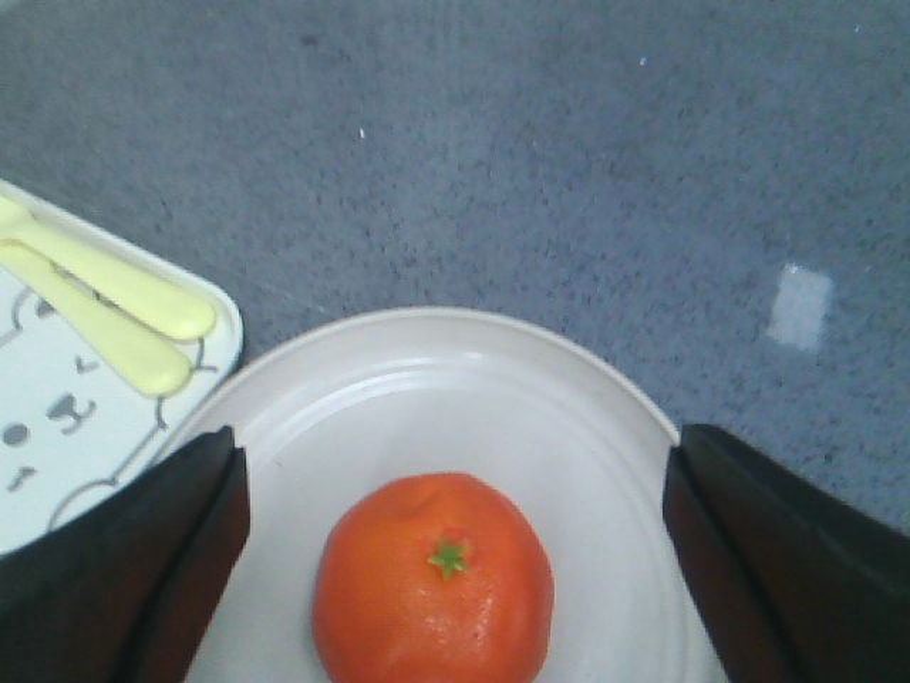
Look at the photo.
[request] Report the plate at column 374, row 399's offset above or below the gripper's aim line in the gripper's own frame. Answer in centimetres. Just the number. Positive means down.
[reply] 5.5
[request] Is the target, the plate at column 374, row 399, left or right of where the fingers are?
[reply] left
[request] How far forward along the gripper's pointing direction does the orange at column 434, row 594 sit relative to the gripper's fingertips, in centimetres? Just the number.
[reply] 5.2
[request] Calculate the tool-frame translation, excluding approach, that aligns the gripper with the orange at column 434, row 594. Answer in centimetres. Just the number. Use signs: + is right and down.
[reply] (-0.5, 6.4)
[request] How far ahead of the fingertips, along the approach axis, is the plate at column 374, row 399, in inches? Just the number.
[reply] 5.8
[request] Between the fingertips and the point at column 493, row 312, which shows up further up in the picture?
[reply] the point at column 493, row 312
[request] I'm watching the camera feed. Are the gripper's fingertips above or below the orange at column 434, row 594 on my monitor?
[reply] above
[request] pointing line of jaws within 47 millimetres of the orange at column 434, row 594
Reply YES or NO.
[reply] NO
